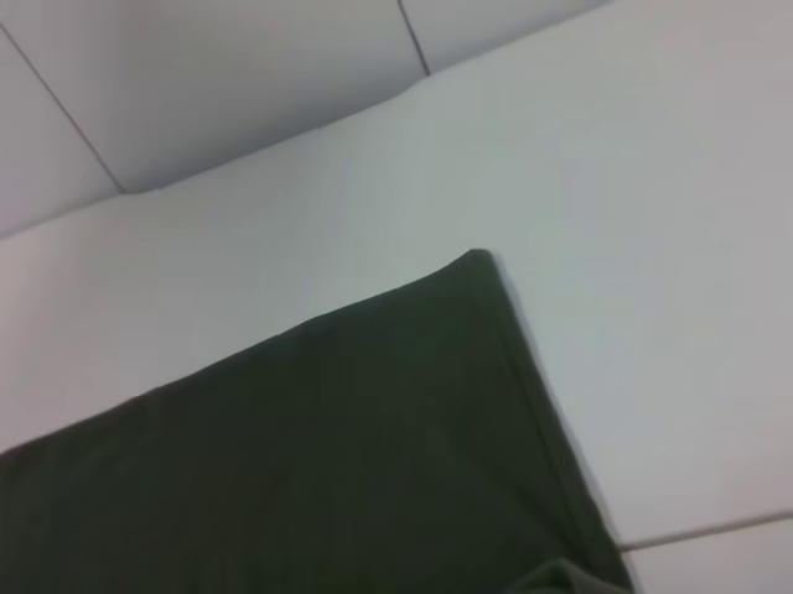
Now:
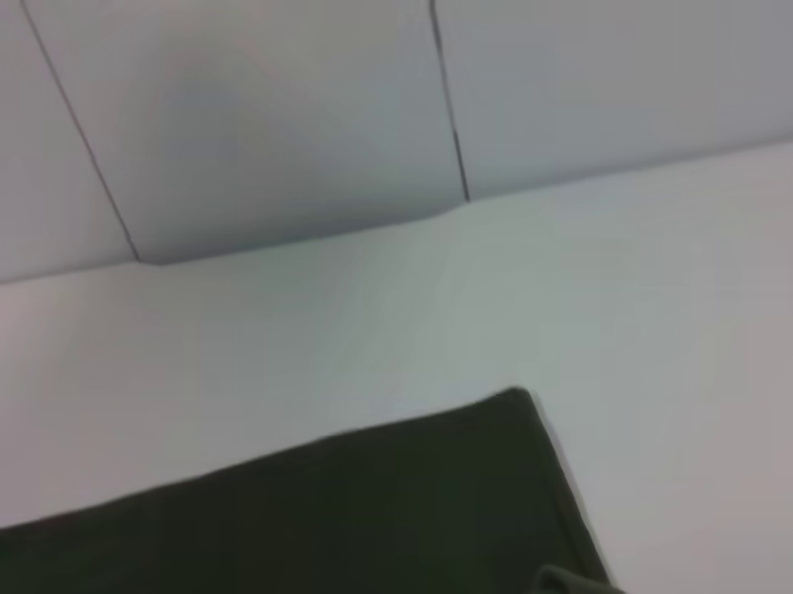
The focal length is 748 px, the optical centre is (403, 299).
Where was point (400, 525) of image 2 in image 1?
[372, 389]
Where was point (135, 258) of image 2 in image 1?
[120, 190]
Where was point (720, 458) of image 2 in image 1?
[664, 280]
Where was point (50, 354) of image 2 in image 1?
[52, 293]
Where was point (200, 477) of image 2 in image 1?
[193, 377]
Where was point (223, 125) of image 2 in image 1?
[171, 42]
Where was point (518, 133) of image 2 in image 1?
out of view
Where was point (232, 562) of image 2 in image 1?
[226, 444]
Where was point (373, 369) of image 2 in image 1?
[344, 256]
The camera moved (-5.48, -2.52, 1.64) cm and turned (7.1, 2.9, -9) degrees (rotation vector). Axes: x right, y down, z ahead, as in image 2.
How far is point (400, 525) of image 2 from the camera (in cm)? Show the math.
Same point in image 1: (372, 389)
Lens distortion: small
Without the rotation = (372, 389) rotated by (-7.1, -2.9, 9) degrees = (311, 476)
Disparity in x = 311 - 400 = -89 px
Pixels from centre = 311 - 403 = -92 px
Depth = (focal length × move right - pixels from centre × move ahead) / disparity = (748 × (-5.48) - (-92) × 1.64) / (-89) = (-4099.04 - (-150.88)) / (-89) = -3948.16 / (-89) = 44.4 cm
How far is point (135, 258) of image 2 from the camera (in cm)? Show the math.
Same point in image 1: (120, 190)
Lens distortion: small
Without the rotation = (120, 190) rotated by (-7.1, -2.9, 9) degrees = (94, 236)
Disparity in x = 94 - 135 = -41 px
Pixels from centre = 94 - 403 = -309 px
Depth = (focal length × move right - pixels from centre × move ahead) / disparity = (748 × (-5.48) - (-309) × 1.64) / (-41) = (-4099.04 - (-506.76)) / (-41) = -3592.28 / (-41) = 87.6 cm
